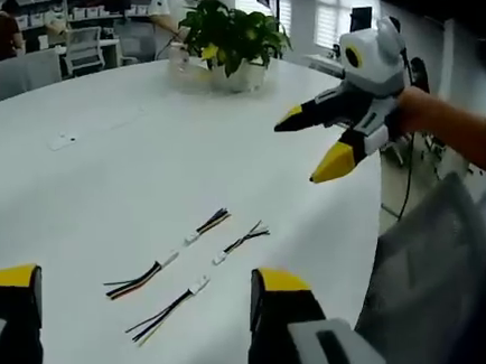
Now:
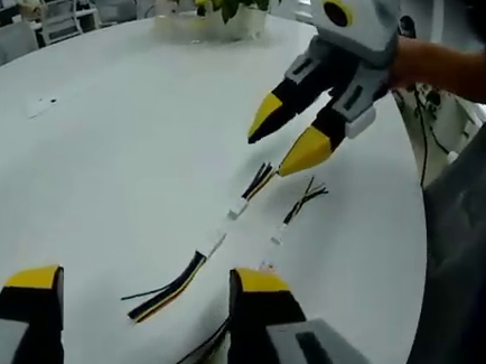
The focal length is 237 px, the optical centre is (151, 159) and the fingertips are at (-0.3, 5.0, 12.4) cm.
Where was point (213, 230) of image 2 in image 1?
[170, 249]
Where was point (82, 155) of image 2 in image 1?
[91, 186]
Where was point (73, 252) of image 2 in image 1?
[66, 261]
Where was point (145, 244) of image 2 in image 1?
[123, 254]
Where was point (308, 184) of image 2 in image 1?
[254, 226]
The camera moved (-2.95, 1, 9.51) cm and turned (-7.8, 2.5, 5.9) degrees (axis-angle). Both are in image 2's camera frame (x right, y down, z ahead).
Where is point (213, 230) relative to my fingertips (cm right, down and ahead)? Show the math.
Match in image 1: (170, 249)
Lens distortion: small
With the camera's turn undone = (170, 249) rotated by (7.8, -2.5, -5.9) degrees = (166, 212)
Parallax in x = 166 - 213 = -47 px
Pixels from centre = 166 - 151 = 15 px
Depth = (focal length · move right - pixels from centre · move ahead) / parallax = (237 · (-2.95) - 15 · 9.51) / (-47) = (-699.15 - 142.65) / (-47) = -841.8 / (-47) = 17.9 cm
Right of the camera ≈ 4.9 cm
Down from the camera ≈ 5.6 cm
From the fingertips = (right, down, depth) - fingertips = (4.9, 5.6, 17.9) - (-0.3, 5.0, 12.4) = (5.2, 0.6, 5.5) cm
Is that point where the fingertips would close? no
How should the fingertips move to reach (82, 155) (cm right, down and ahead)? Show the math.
Match in image 1: (91, 186)
Lens distortion: small
With the camera's turn undone = (91, 186) rotated by (7.8, -2.5, -5.9) degrees = (82, 160)
Parallax in y = 160 - 155 = 5 px, too small to triangulate
Depth ≈ 26.7 cm
Right of the camera ≈ -8.1 cm
Down from the camera ≈ -0.5 cm
From the fingertips = (right, down, depth) - fingertips = (-8.1, -0.5, 26.7) - (-0.3, 5.0, 12.4) = (-7.8, -5.5, 14.3) cm
Is that point where the fingertips would close? no
